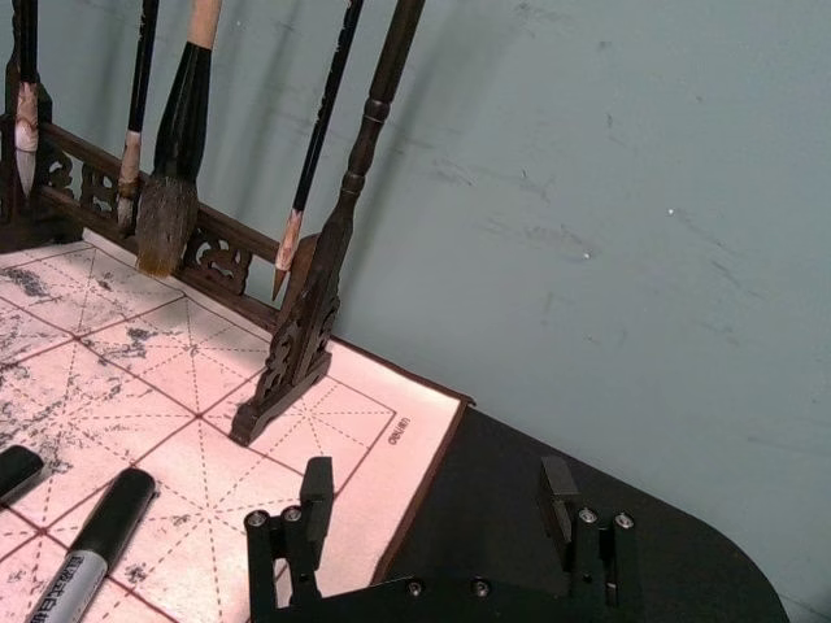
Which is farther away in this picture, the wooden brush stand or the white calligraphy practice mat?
I'd go with the wooden brush stand.
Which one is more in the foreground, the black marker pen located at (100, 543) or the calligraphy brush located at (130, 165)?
The black marker pen is closer to the camera.
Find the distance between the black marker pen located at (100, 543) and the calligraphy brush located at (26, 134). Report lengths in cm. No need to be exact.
They're about 28 centimeters apart.
